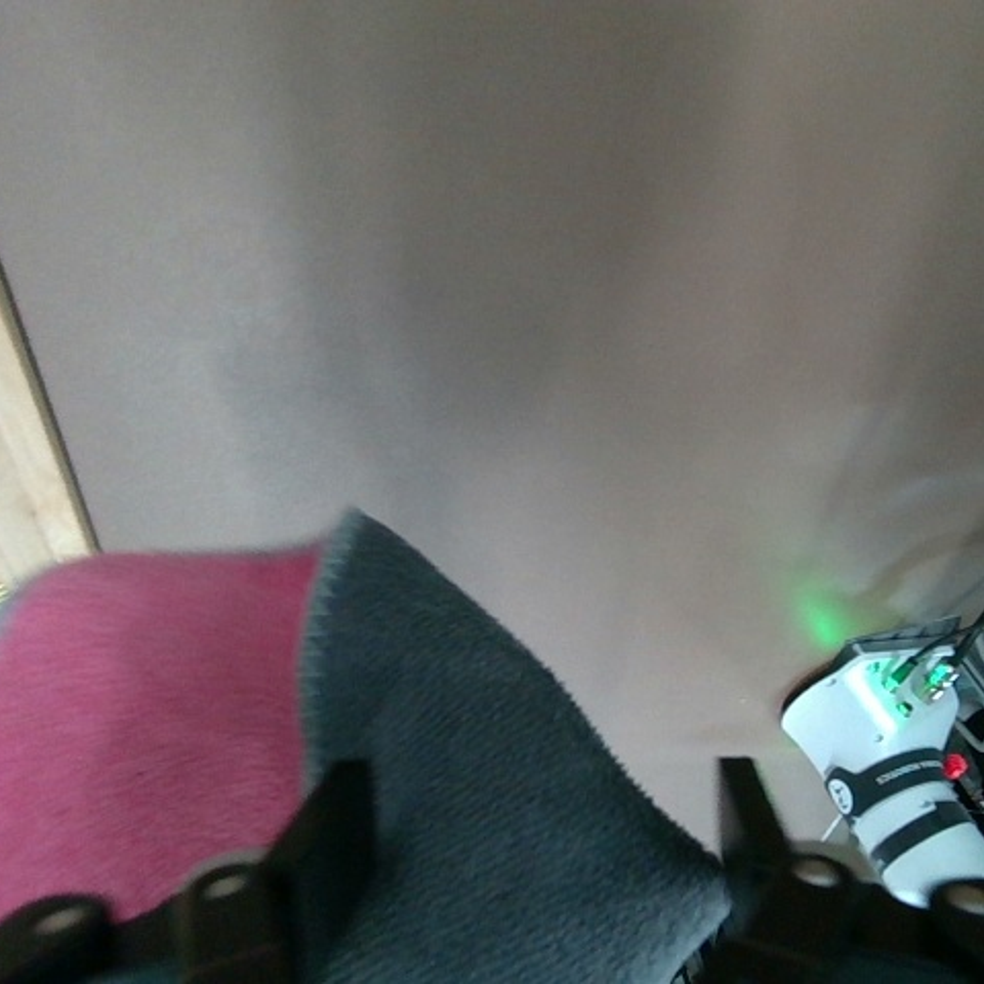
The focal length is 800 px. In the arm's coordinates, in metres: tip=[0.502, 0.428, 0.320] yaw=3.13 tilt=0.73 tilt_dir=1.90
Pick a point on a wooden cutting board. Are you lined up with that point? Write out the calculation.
Wooden cutting board: pixel (13, 517)
Spot straight below the gripper: (547, 784)
Offset right in the image: about -0.230 m
Offset up in the image: about -0.152 m (as if seen from straight overhead; perspective puts the point's pixel above the landing spot)
Image right, in the arm's axes = (cos(yaw), sin(yaw)) = (cos(3.13), sin(3.13)) = (-1.000, 0.012)
Image up, in the arm's axes = (-sin(yaw), cos(yaw)) = (-0.012, -1.000)
Move = offset right * image right + offset up * image up = -0.230 * (-1.000, 0.012) + (-0.152) * (-0.012, -1.000) = (0.232, 0.149) m
Goal = tip + move = (0.502, 0.428) + (0.232, 0.149) = (0.734, 0.577) m
Distance to move = sqrt(0.232^2 + 0.149^2) = 0.276 m
Lined up (within 0.02 m)? 0.276 >= 0.02, so no
